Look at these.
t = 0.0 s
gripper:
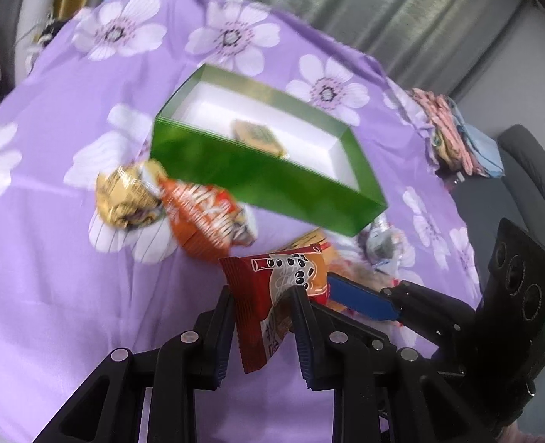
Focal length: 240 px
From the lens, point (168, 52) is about 42.3 cm away.
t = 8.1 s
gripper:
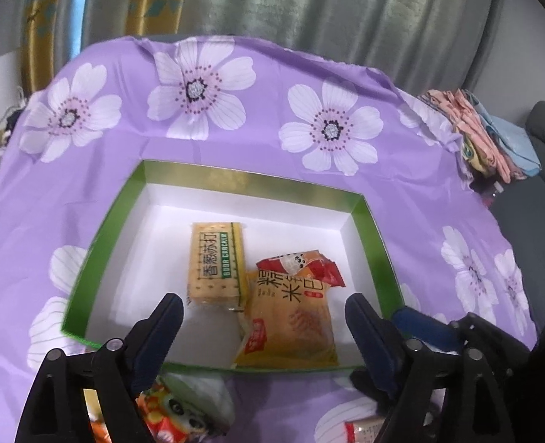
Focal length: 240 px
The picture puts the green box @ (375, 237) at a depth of 24.2 cm.
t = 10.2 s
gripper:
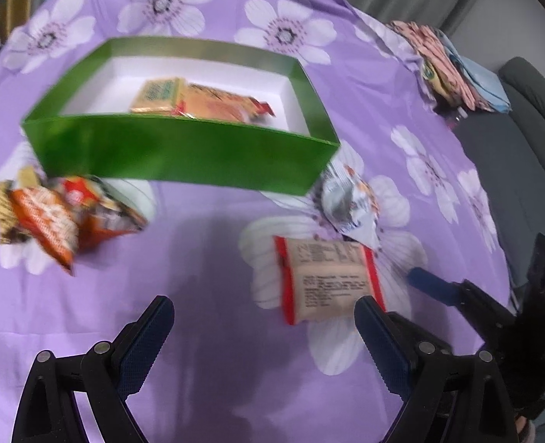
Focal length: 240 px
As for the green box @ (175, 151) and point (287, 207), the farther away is point (287, 207).
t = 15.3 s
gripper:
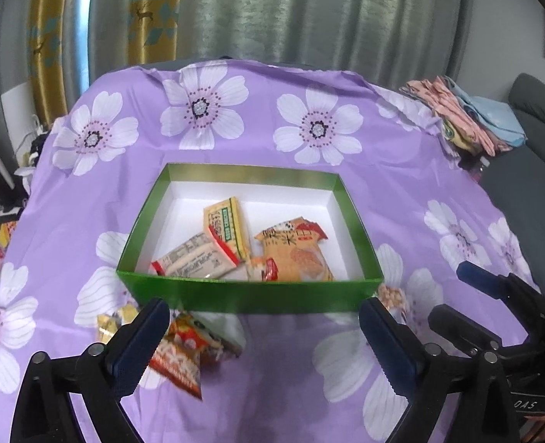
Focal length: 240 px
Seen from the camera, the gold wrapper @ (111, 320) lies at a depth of 16.9 cm.
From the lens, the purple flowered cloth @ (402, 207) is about 43.6 cm away.
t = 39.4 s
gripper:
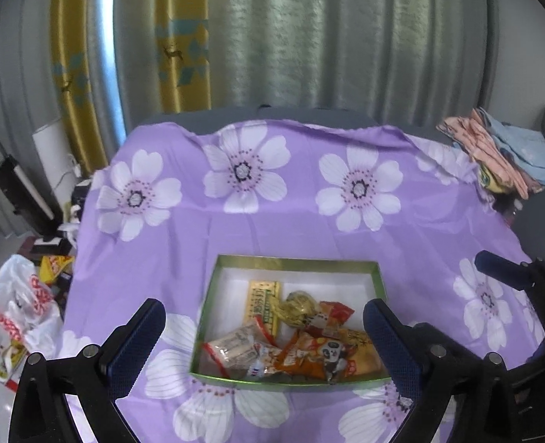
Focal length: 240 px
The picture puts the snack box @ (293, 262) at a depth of 37.9 cm.
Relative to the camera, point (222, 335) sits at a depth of 33.3 cm.
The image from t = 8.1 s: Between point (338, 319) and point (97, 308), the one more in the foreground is point (97, 308).
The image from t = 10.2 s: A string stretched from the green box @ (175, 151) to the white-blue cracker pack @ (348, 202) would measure 14.0 cm.
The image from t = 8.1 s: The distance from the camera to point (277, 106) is 44.6 cm.
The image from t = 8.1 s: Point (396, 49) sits 73.5 cm from the camera.
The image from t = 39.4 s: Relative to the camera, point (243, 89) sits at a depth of 81.6 cm.
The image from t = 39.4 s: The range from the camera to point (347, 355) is 25.8 cm.
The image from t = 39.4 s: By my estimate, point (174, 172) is 54.7 cm from the camera.
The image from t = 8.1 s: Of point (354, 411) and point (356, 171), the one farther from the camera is point (356, 171).
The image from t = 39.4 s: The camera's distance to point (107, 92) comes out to 67.7 cm.
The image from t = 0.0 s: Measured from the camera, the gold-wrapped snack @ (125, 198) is 14.8 cm away.
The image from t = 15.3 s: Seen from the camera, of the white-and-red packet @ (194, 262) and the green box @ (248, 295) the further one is the white-and-red packet.
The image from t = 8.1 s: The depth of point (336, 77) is 42.8 cm.
